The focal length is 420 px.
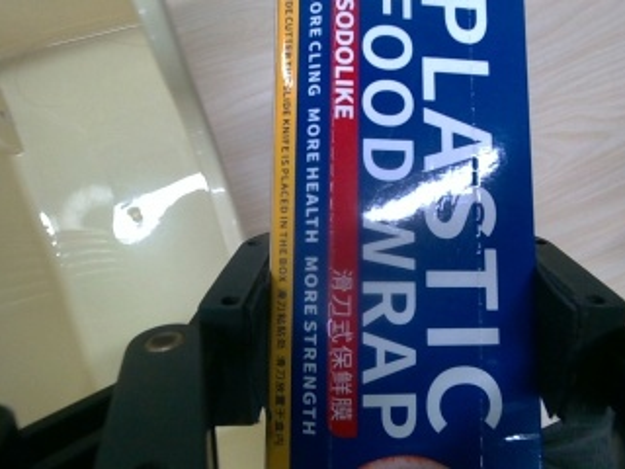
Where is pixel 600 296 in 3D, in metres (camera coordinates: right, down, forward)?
(0.052, 0.011, 0.071)

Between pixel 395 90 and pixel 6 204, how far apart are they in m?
0.323

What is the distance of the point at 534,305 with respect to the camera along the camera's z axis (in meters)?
0.084

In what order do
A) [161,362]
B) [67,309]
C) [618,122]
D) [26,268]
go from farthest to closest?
1. [618,122]
2. [67,309]
3. [26,268]
4. [161,362]

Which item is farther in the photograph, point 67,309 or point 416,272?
point 67,309

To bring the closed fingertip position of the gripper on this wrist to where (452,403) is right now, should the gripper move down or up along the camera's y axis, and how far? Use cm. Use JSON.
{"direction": "down", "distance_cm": 2.7}

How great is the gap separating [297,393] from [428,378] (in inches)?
1.02

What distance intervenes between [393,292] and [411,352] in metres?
0.012

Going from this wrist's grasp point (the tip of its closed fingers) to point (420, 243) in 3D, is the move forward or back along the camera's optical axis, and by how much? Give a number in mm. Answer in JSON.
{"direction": "back", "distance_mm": 26}

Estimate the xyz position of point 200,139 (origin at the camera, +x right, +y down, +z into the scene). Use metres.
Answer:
(-0.053, -0.045, 0.207)

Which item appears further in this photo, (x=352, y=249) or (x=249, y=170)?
(x=249, y=170)

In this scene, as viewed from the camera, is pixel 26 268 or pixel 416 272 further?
pixel 26 268

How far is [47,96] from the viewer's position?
335 millimetres

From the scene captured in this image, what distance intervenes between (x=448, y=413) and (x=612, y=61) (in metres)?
0.439

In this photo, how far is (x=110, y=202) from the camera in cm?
34.0

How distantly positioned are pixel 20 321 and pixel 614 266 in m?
0.486

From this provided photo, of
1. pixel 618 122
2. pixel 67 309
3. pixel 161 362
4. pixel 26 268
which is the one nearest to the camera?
pixel 161 362

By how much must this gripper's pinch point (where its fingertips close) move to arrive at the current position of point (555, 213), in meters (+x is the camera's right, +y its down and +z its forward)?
(0.206, -0.025, 0.262)

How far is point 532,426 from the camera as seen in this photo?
0.080 metres

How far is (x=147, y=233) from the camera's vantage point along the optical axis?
0.343m

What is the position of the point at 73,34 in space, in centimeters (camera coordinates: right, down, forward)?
(-18.0, -15.2, 33.4)

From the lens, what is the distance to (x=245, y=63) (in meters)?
0.347

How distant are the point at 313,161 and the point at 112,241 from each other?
0.296 meters

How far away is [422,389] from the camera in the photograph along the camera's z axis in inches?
3.22

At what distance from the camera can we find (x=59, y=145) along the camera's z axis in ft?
1.104

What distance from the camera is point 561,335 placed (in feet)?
0.242

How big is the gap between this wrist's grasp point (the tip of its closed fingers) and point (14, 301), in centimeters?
27.7
